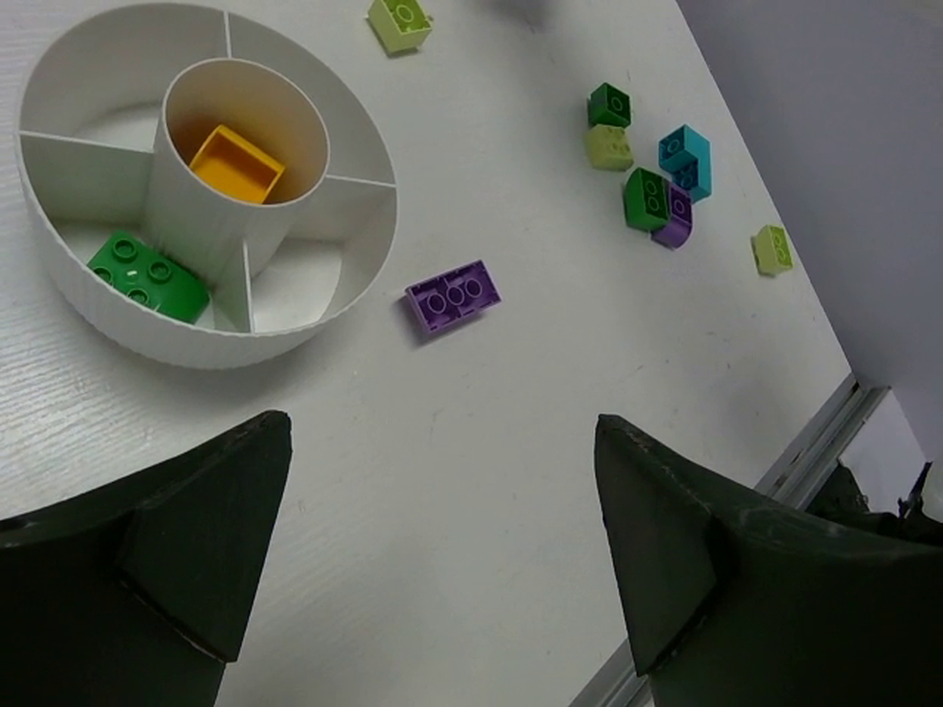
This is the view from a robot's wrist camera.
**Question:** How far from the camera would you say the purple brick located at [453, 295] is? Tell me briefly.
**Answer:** The purple brick located at [453, 295] is at a depth of 38.2 centimeters.

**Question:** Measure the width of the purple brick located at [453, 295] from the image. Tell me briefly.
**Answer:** Side to side, the width of the purple brick located at [453, 295] is about 3.2 centimeters.

